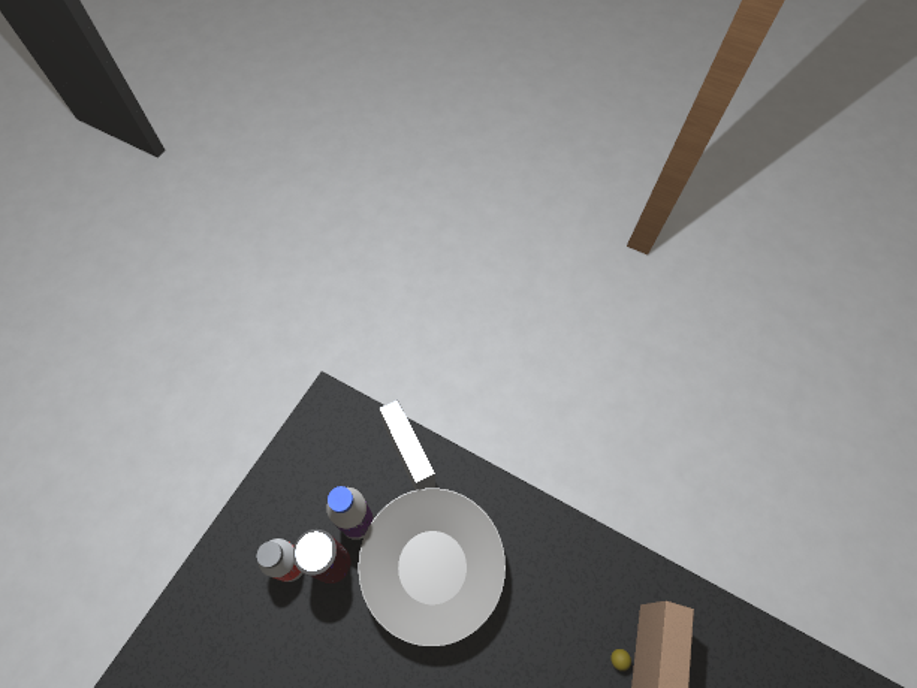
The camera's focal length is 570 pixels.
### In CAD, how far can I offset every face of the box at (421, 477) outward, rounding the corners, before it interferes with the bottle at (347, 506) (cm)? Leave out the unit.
7.1

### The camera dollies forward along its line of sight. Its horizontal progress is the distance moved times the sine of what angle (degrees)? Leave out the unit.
27

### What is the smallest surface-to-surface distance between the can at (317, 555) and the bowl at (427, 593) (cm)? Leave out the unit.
1.9

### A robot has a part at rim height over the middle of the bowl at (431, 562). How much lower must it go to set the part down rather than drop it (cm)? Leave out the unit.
5.4

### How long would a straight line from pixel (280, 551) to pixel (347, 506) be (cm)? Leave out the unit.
10.9

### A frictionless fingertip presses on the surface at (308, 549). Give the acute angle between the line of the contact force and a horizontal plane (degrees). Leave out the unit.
90

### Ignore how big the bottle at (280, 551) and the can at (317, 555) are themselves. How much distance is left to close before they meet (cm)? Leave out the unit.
1.1

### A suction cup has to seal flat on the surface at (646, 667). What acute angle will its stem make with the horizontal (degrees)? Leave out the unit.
0

